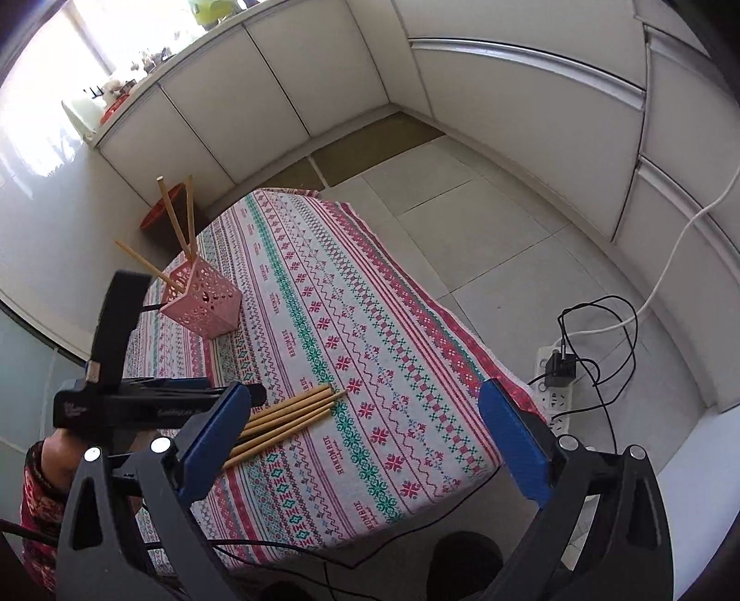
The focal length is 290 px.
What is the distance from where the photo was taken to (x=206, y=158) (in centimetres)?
96.9

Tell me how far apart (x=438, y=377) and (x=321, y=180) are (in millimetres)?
966

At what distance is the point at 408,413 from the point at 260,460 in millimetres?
169

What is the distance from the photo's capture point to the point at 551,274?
508mm

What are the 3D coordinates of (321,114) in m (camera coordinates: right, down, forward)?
(-0.188, -0.825, 1.020)

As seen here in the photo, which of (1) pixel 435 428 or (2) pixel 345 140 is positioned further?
(2) pixel 345 140

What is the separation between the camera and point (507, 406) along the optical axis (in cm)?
8.5

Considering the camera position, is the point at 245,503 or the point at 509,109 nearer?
the point at 245,503

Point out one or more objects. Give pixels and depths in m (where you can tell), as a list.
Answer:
- power strip [556, 398]: 0.370 m
- red bin [162, 213]

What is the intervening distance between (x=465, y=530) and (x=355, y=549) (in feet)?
0.65

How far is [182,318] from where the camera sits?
0.33 metres

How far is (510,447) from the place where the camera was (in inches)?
3.03

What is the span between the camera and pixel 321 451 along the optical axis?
9.64 inches

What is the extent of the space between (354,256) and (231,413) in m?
0.29

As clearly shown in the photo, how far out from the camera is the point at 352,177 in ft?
3.08

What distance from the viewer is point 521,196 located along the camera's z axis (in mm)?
638

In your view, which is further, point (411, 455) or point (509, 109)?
point (509, 109)

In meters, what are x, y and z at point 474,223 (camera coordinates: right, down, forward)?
(0.270, -0.204, 0.648)
